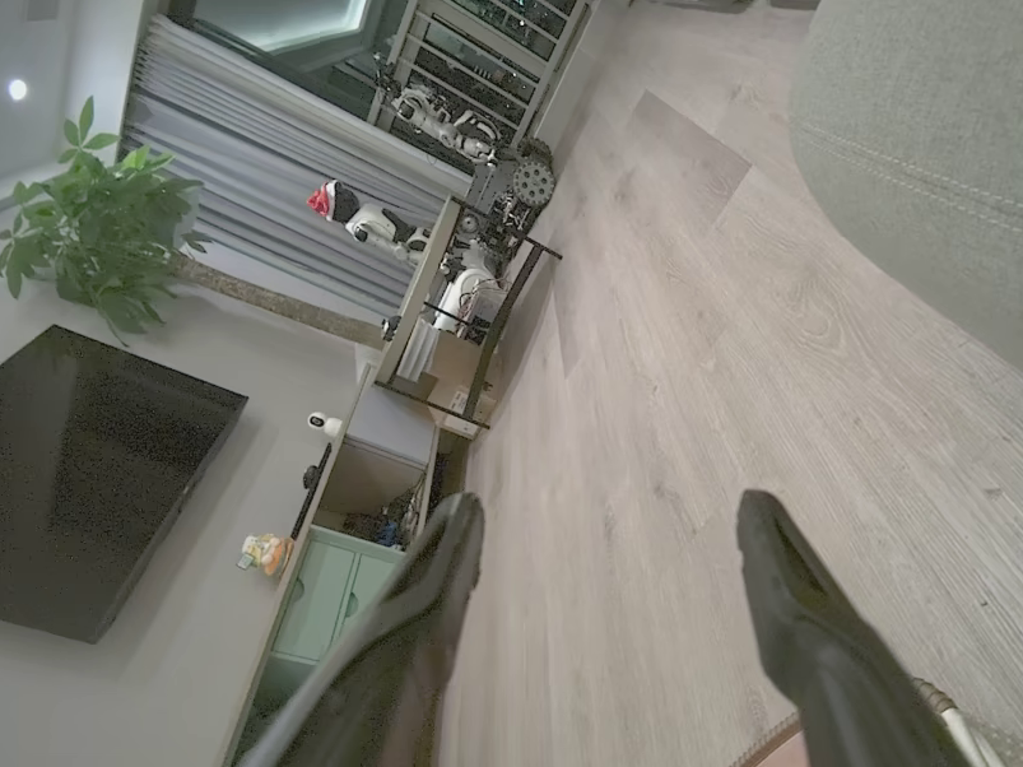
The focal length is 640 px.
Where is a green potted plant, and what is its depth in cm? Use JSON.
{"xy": [97, 227], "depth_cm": 311.7}
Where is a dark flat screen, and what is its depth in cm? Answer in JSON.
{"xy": [19, 474], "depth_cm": 200.0}
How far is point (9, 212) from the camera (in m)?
3.031
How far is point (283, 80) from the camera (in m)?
3.519
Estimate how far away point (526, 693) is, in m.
1.320
